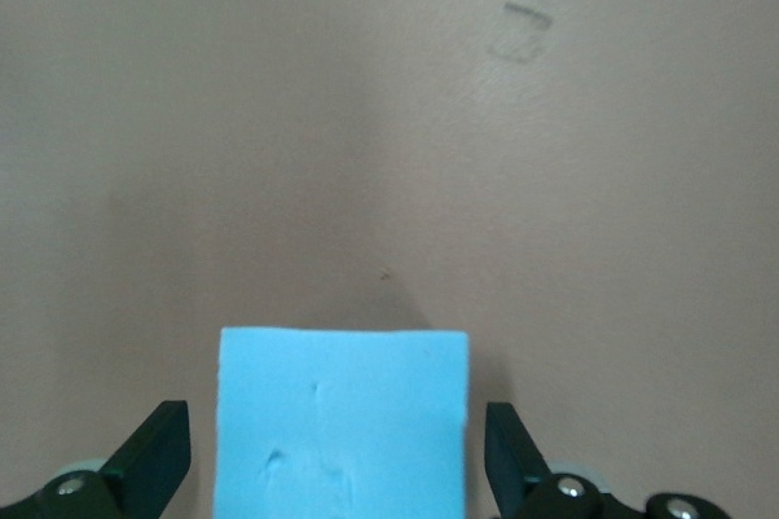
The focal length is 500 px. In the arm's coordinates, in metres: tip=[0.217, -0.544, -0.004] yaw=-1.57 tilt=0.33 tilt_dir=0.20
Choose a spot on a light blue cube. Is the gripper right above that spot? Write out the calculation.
Light blue cube: at (342, 436)
Spot straight below the gripper: (337, 430)
Error right in the picture ≈ 0.005 m
Error up in the picture ≈ 0.002 m
Picture right, in the arm's axes = (cos(yaw), sin(yaw)) = (cos(-1.57), sin(-1.57)) = (0.001, -1.000)
Picture up, in the arm's axes = (-sin(yaw), cos(yaw)) = (1.000, 0.001)
Move = error right × picture right + error up × picture up = 0.005 × (0.001, -1.000) + 0.002 × (1.000, 0.001) = (0.002, -0.005) m
Target = tip + move = (0.217, -0.544) + (0.002, -0.005) = (0.219, -0.549) m
Distance to move = √(0.002² + (-0.005)²) = 0.005 m
Lined up (within 0.02 m)? 0.005 < 0.02, so yes
